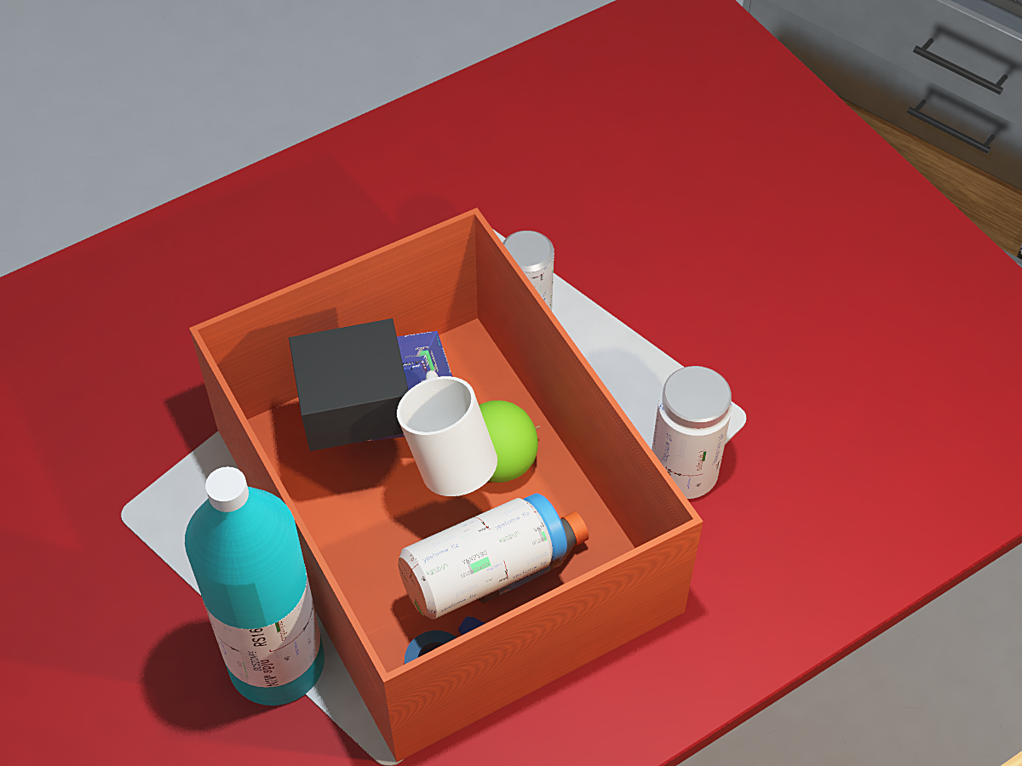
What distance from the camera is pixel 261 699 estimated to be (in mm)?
1395

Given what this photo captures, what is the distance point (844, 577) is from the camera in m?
1.48

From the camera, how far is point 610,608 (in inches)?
53.52

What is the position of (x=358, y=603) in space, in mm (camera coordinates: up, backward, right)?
(-205, -1460, -143)

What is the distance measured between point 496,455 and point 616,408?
11.8cm

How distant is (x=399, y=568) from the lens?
54.45 inches

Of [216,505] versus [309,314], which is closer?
[216,505]

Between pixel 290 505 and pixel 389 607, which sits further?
pixel 389 607

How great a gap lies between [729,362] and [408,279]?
348 mm

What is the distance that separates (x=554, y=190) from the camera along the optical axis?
176.1 centimetres

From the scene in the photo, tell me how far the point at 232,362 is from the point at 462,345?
0.26 metres

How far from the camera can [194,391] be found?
1604 millimetres

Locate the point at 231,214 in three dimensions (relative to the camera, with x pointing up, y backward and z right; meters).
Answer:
(0.187, -1.740, -0.311)

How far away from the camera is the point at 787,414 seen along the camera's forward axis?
1588 millimetres

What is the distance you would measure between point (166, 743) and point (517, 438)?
0.42m

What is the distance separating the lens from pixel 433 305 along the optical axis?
1593 mm

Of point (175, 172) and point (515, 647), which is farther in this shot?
point (175, 172)
